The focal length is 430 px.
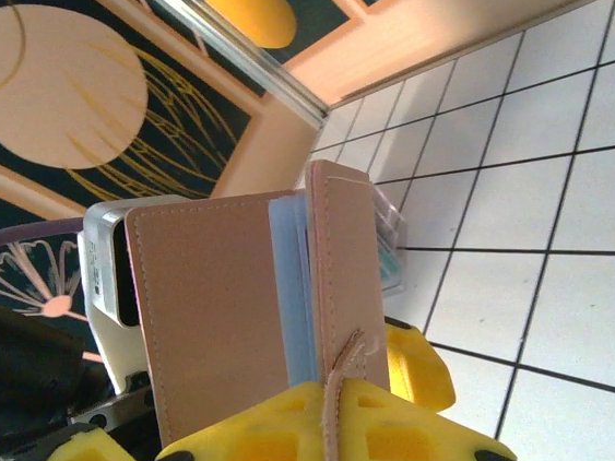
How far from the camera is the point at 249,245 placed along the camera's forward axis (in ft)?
0.483

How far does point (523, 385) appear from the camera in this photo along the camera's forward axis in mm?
318

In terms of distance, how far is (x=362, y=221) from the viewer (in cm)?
10.9

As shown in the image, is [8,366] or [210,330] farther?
[8,366]

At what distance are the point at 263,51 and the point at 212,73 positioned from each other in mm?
108

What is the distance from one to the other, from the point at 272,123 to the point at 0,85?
0.448 metres

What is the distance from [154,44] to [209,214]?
29.16 inches

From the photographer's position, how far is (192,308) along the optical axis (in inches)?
5.62

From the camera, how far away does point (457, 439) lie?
63 millimetres

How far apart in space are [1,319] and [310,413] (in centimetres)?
18.5

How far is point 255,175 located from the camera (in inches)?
33.92

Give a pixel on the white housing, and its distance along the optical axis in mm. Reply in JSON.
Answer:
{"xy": [105, 275], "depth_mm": 153}

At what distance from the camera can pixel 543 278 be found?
34.9 cm

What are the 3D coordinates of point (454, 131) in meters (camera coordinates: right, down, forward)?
(0.182, -0.122, 0.531)

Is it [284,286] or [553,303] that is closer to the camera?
[284,286]

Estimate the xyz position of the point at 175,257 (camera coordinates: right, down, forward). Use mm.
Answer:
(-43, 9, 141)

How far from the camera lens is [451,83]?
1.921ft

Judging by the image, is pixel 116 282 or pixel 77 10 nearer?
pixel 116 282
